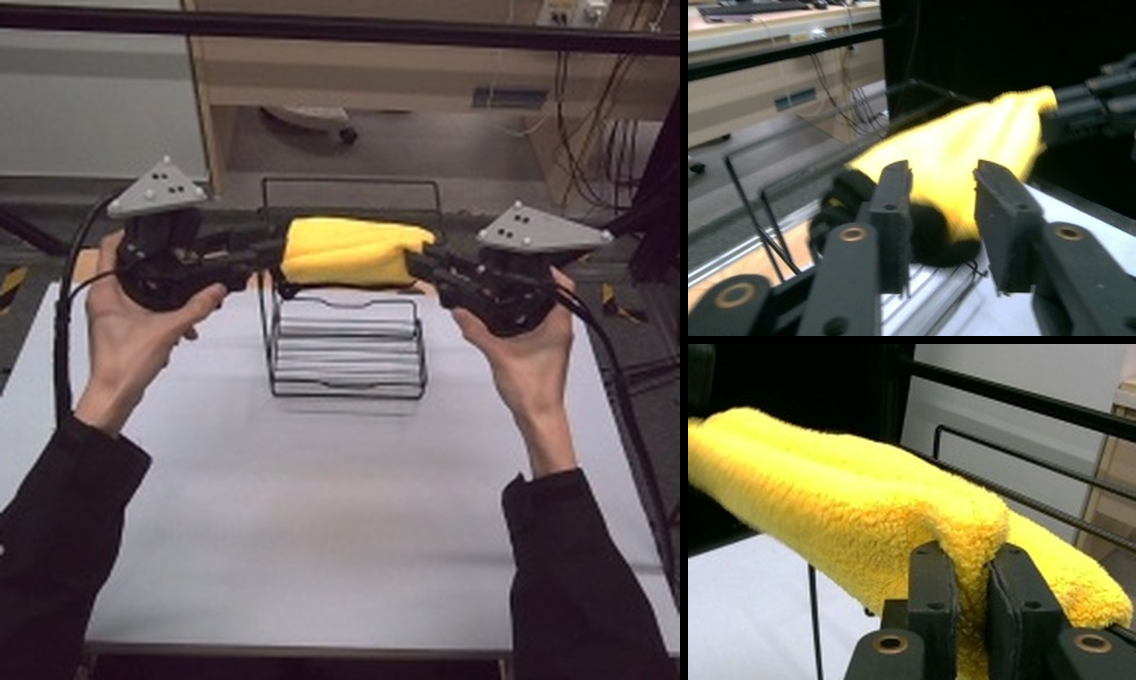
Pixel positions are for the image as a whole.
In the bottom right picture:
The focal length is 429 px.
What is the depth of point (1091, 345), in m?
1.222
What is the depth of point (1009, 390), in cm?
116.5
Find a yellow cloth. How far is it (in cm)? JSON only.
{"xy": [904, 527], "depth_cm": 11.8}
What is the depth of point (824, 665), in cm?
44.4
